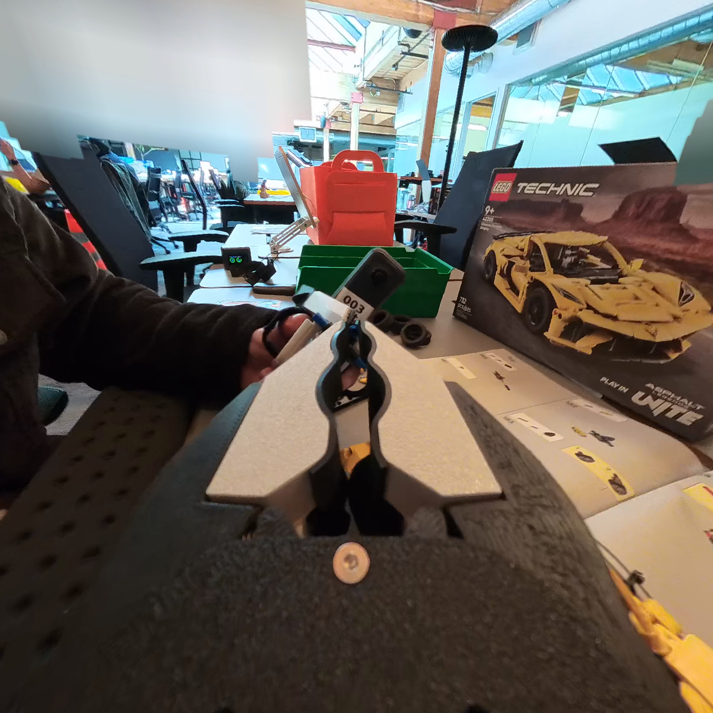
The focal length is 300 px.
Guess how far the point at (84,448) is from the lens.
Roughly 26 centimetres
Guess how far the point at (611,492) is from the lens.
Roughly 25 centimetres
Guess how far the point at (242,347) is from the lens.
Roughly 30 centimetres
Guess how far the point at (594,410) is from the lens.
Roughly 35 centimetres
Guess how far the point at (479,428) is from the lens.
Roughly 8 centimetres
Guess how far the point at (303,238) is from the lens.
Roughly 137 centimetres
How far is the point at (568,234) from where the picture was taken?
Roughly 40 centimetres
